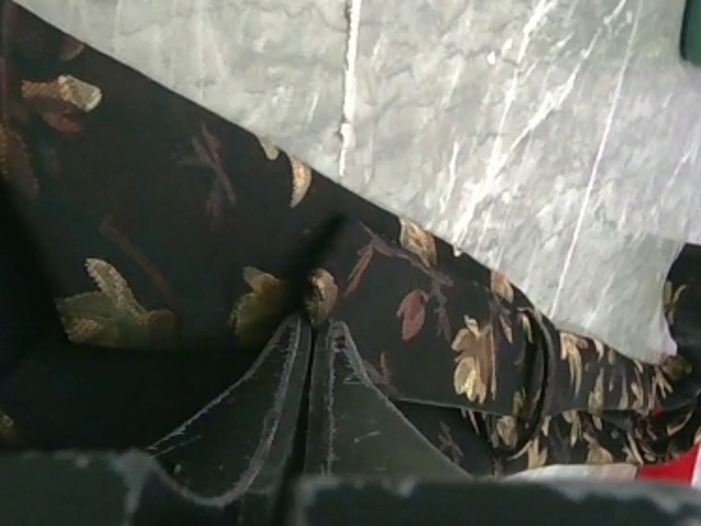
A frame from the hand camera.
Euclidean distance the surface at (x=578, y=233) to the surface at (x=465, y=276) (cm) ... 12.1
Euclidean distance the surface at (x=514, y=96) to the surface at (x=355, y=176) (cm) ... 8.5
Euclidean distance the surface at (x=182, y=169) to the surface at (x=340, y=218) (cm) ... 4.7
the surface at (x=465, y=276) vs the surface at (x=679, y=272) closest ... surface at (x=465, y=276)
